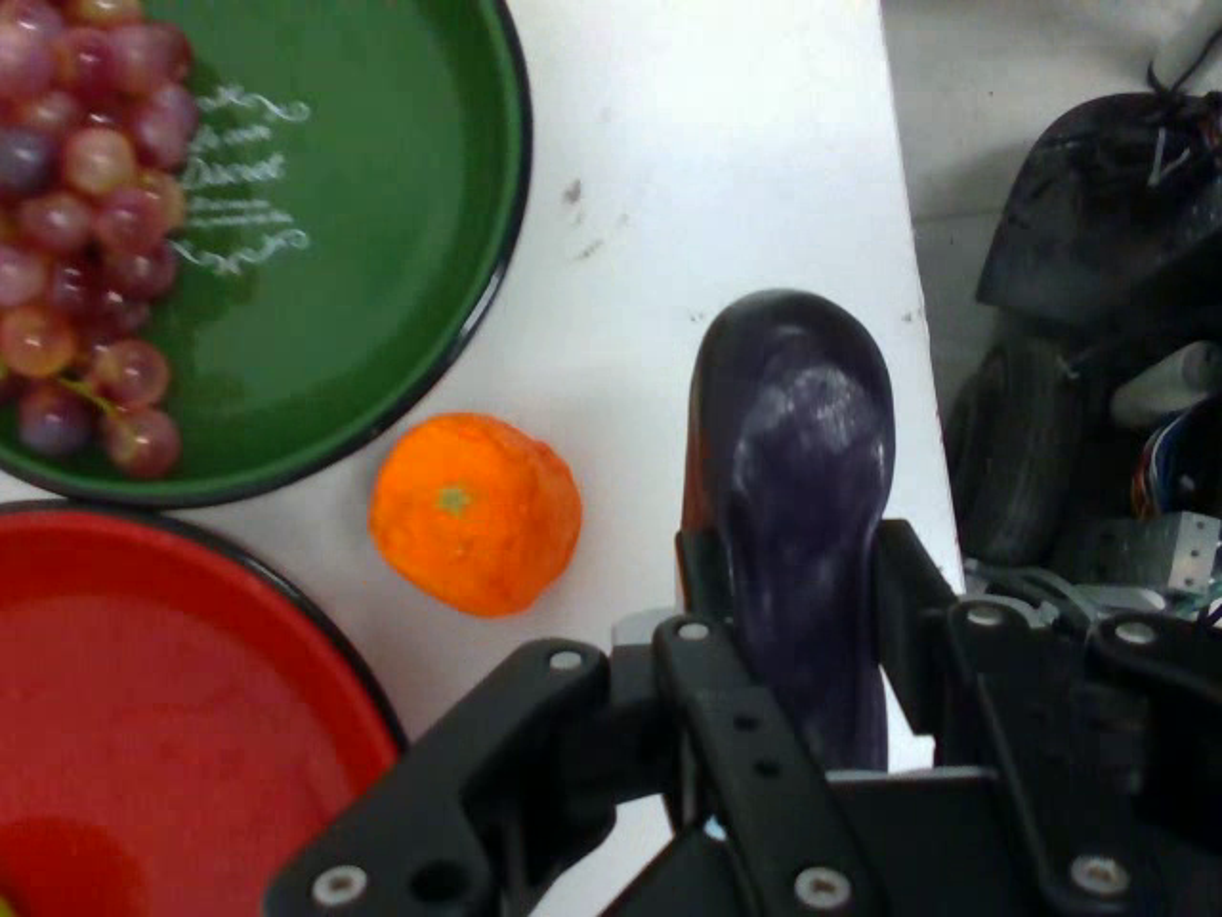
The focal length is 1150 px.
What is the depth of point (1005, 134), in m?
0.924
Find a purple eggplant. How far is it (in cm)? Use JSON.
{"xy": [793, 440], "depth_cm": 19.3}
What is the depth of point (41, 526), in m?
0.343
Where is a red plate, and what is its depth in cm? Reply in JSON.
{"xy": [170, 705], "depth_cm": 36.5}
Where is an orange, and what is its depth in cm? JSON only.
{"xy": [476, 512], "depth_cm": 31.7}
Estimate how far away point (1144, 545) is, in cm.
64.4
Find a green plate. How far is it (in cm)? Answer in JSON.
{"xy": [384, 287], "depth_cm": 37.5}
